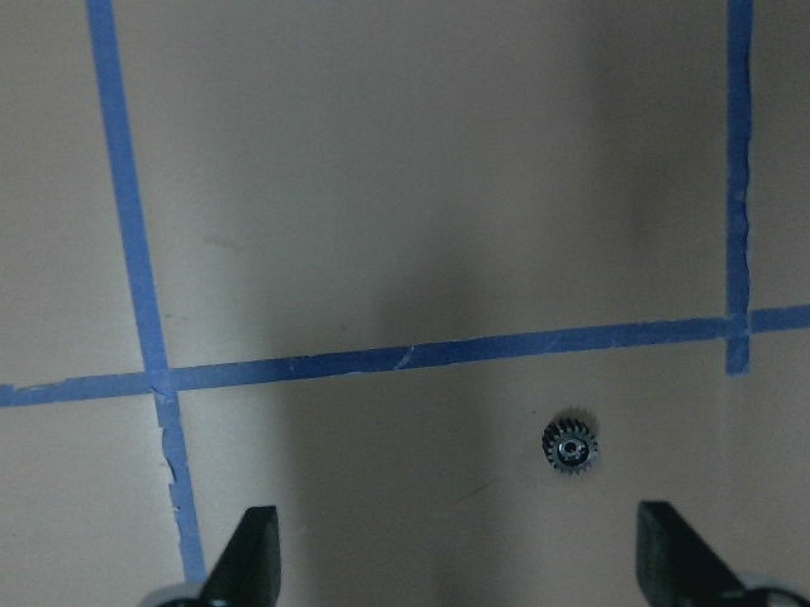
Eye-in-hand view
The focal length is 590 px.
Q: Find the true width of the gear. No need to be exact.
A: 2 cm
